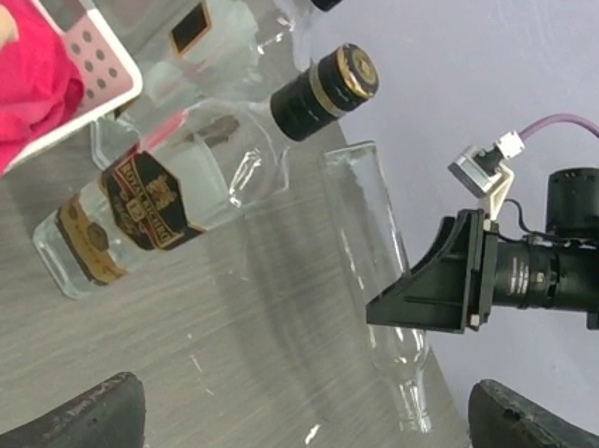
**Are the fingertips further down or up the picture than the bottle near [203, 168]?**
down

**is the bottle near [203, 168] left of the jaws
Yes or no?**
yes

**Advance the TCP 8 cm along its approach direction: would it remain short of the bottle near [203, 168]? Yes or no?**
yes

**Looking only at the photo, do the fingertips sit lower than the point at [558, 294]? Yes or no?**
yes

